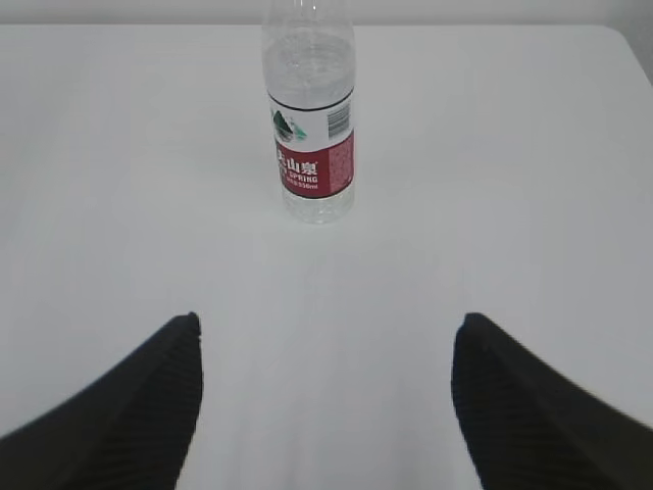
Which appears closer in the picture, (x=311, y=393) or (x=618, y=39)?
(x=311, y=393)

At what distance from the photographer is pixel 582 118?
0.501 m

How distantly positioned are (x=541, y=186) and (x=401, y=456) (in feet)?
0.875

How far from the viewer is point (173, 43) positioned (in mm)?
600

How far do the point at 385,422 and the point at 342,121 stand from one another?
20.3 centimetres

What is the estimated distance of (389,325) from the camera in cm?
36.5

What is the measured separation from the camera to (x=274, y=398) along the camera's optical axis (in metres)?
0.333

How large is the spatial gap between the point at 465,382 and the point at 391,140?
0.400 meters

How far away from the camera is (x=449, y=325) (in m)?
0.364

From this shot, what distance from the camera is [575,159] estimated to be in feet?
1.531

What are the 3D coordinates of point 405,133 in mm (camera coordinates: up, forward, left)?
(93, 496, -76)

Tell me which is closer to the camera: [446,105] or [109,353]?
[109,353]

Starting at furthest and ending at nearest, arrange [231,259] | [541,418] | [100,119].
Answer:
[100,119]
[231,259]
[541,418]

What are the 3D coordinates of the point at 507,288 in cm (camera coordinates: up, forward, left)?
(-4.7, 38.2, -13.6)

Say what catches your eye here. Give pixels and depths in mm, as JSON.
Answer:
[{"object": "bottle", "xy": [310, 112], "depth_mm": 338}]

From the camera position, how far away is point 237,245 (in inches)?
16.29

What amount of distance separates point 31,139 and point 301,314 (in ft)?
1.108

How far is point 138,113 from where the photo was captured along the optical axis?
52.1 cm
